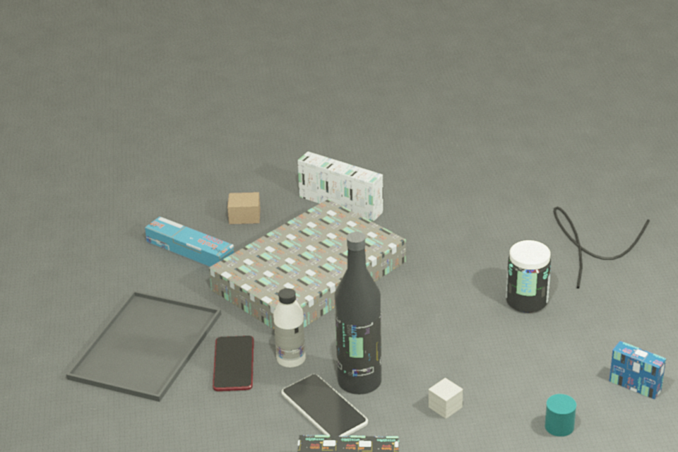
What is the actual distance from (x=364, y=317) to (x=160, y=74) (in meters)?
1.267

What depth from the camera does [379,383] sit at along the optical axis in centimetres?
231.7

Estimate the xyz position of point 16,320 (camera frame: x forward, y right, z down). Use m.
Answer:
(2.494, -0.594, 0.175)

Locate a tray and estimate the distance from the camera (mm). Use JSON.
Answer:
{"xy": [145, 345], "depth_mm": 2421}

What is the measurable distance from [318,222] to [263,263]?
167mm

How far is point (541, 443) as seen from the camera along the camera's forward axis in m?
2.193

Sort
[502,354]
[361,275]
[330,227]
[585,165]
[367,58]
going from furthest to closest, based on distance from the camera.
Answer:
[367,58] → [585,165] → [330,227] → [502,354] → [361,275]

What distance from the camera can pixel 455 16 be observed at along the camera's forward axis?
3.480 m

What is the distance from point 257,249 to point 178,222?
253 mm

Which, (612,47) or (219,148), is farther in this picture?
(612,47)

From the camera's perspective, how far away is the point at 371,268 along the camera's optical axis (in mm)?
2535

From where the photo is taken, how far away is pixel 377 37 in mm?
3397

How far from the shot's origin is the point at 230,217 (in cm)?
272.4

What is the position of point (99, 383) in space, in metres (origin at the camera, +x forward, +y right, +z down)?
(2.331, -0.412, 0.272)

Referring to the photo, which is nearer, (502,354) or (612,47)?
(502,354)

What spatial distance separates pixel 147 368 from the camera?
2.370 meters

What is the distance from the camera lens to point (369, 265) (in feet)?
8.292

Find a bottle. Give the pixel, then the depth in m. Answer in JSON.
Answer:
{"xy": [358, 323], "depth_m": 2.214}

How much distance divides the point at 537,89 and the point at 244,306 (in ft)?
3.382
